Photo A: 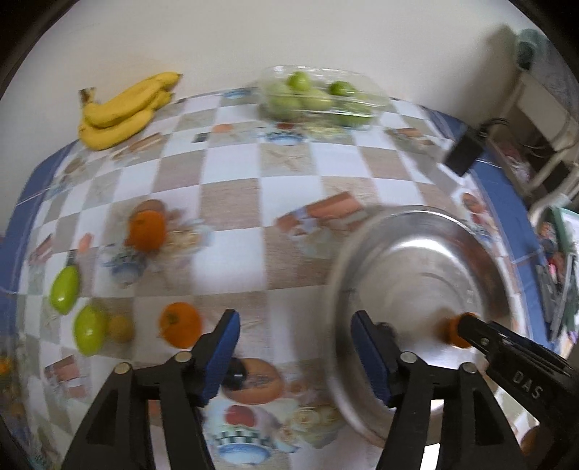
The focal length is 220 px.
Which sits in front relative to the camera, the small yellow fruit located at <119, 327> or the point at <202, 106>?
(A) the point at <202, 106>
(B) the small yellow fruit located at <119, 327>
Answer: B
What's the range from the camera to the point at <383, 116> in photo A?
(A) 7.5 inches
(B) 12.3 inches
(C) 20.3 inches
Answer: B
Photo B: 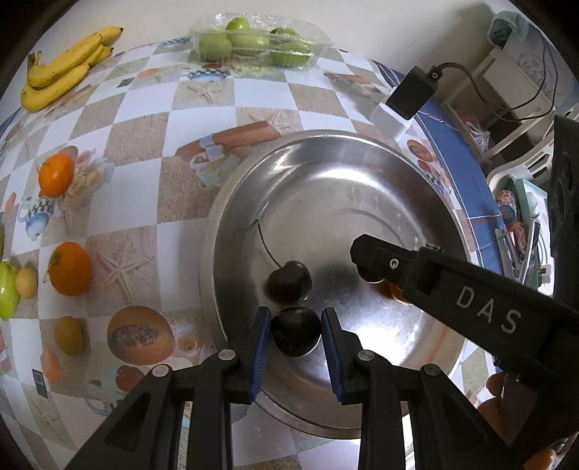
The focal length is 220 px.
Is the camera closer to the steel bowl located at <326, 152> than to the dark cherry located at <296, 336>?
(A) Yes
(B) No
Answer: B
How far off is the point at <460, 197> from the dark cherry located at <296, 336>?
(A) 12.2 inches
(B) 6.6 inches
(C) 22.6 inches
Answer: A
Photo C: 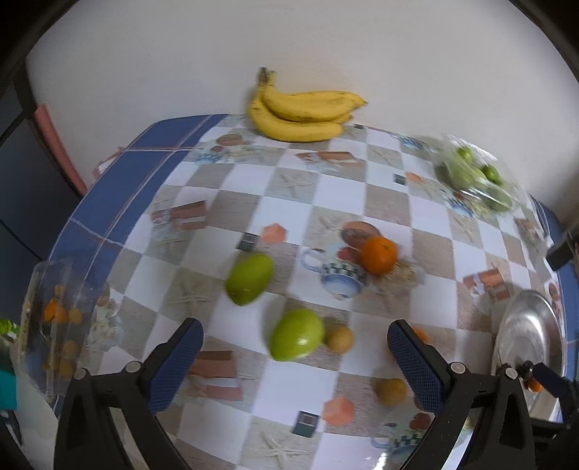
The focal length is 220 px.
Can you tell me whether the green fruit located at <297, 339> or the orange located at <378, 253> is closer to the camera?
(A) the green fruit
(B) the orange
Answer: A
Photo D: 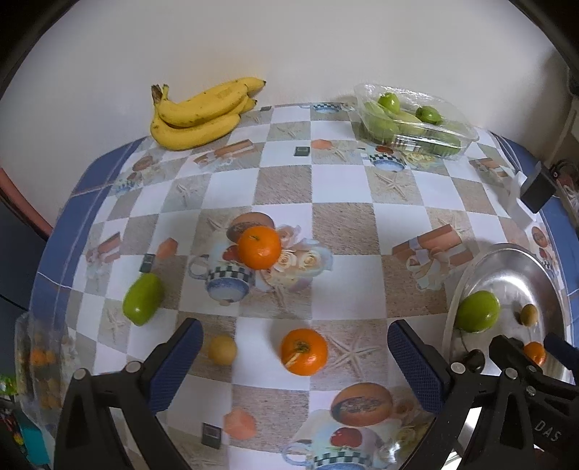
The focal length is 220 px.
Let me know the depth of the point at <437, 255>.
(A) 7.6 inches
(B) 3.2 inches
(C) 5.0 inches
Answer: A
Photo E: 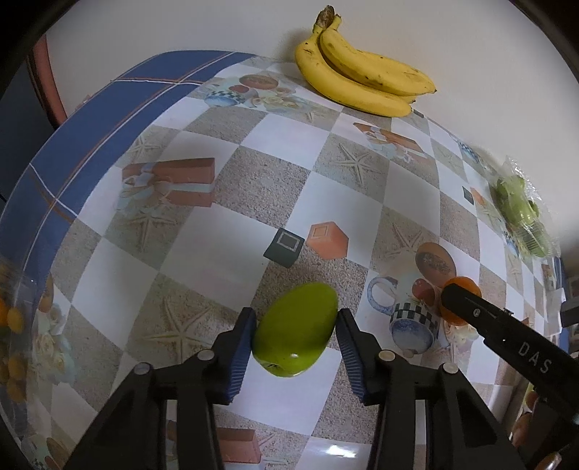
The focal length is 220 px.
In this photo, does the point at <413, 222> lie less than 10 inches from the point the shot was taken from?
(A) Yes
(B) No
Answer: A
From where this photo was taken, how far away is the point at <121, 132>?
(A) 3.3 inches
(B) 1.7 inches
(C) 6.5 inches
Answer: C
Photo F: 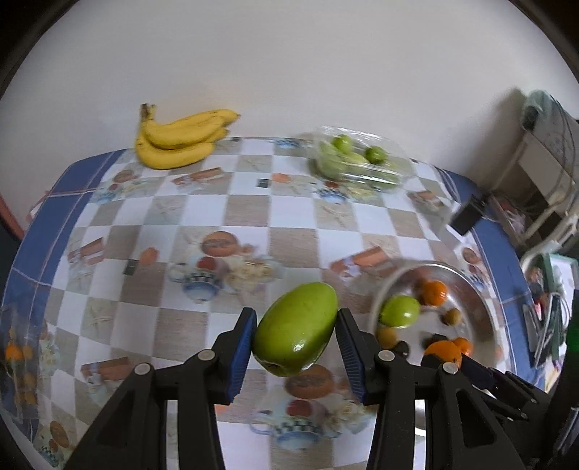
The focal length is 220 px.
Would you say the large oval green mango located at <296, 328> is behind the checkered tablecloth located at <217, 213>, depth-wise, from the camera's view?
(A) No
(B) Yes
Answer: A
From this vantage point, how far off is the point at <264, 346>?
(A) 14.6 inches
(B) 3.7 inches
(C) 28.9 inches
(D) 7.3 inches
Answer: B
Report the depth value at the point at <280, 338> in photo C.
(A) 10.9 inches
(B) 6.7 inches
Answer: B
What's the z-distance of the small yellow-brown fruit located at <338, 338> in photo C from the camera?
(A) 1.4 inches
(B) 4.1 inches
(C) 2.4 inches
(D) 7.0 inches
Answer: D
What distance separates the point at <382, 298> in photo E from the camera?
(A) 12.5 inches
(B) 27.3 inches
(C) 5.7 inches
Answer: C
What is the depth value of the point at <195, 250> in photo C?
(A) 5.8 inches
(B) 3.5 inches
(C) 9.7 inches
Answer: C
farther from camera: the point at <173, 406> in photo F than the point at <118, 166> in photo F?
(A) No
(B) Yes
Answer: A
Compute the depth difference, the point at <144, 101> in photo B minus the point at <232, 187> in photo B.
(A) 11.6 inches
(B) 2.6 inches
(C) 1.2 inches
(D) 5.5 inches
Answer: C
